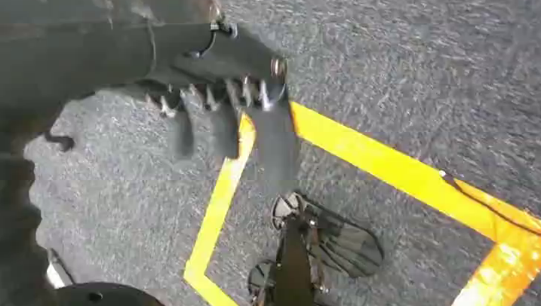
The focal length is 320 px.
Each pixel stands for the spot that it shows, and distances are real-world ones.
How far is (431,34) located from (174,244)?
788mm

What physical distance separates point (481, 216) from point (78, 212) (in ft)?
4.08

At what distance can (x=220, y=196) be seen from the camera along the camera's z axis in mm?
790

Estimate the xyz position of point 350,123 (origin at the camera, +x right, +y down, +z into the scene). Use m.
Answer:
(0.146, -0.055, 0.599)

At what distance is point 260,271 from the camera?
72.8 cm

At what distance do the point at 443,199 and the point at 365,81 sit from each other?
0.780ft

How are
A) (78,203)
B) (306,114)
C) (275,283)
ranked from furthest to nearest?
1. (78,203)
2. (306,114)
3. (275,283)

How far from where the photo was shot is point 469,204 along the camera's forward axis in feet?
1.65

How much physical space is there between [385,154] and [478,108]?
0.15m

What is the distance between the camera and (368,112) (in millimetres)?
581

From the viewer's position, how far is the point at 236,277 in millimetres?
780

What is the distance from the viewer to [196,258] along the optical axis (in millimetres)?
855

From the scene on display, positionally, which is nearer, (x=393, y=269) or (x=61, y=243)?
(x=393, y=269)

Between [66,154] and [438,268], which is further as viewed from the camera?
[66,154]

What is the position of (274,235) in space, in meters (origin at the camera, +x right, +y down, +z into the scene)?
(0.008, 0.182, 0.709)

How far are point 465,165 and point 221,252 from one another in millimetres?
567

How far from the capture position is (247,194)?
2.437ft

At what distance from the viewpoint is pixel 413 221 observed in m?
0.55

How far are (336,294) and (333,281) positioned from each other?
26 mm

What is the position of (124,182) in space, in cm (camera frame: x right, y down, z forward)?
(-46.0, 9.2, 100.6)

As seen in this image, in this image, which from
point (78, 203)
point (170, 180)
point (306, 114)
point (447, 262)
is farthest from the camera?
point (78, 203)

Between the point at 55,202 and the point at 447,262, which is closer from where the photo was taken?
the point at 447,262

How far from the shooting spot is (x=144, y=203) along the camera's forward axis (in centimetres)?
96.0
